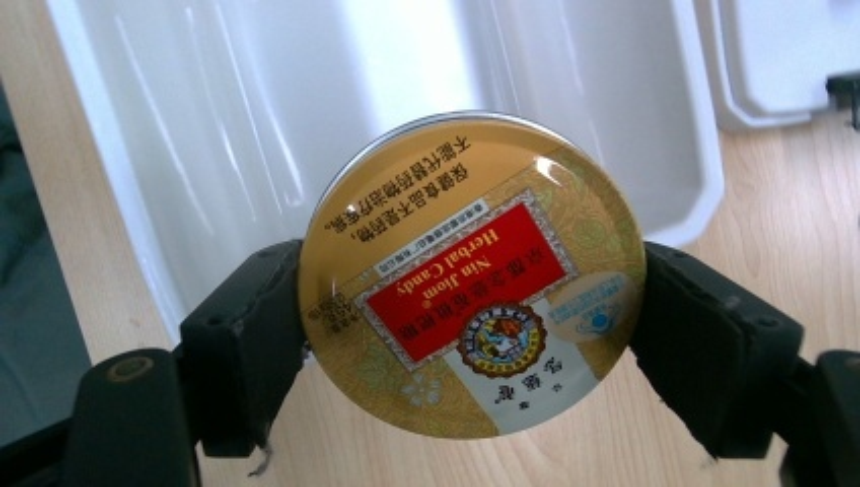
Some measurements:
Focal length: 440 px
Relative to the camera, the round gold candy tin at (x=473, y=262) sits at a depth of 84 mm.
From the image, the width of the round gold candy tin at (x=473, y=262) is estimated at 67 mm.
